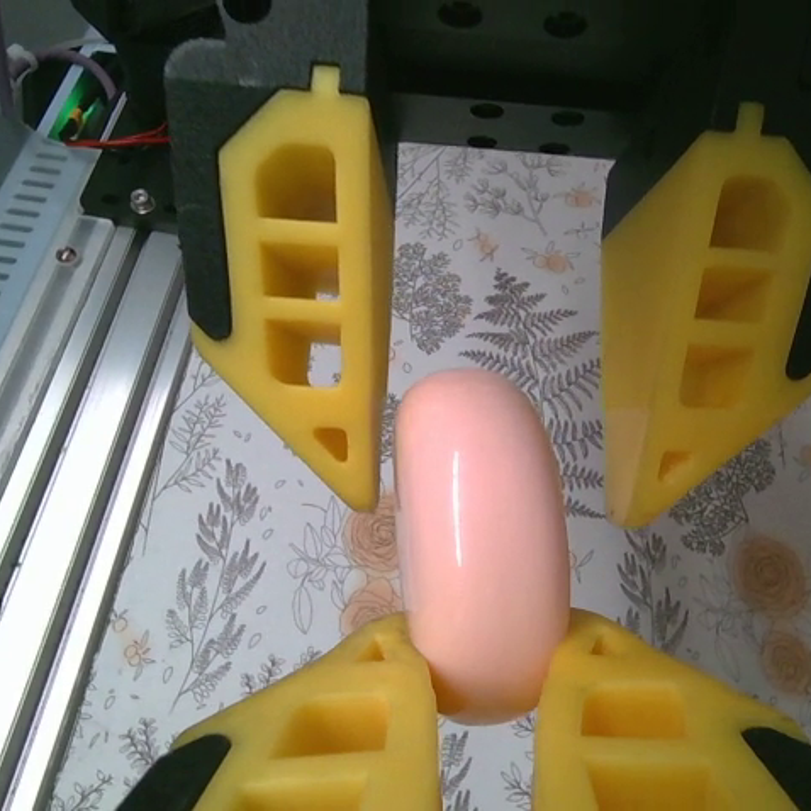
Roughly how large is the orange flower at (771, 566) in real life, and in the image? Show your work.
True size ≈ 3.9 cm
Opposite edges: (771, 538), (771, 615)
Size in pixels = 615 - 538 = 77 px
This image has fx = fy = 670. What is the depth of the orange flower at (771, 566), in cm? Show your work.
Depth = focal length × true size / size in pixels = 670 × 3.9 / 77 = 33.9 cm
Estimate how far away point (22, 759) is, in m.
0.26
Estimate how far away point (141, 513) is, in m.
0.31
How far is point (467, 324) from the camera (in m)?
0.38
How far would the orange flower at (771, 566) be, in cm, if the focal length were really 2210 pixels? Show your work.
Depth = focal length × true size / size in pixels = 2210 × 3.9 / 77 = 111.9 cm
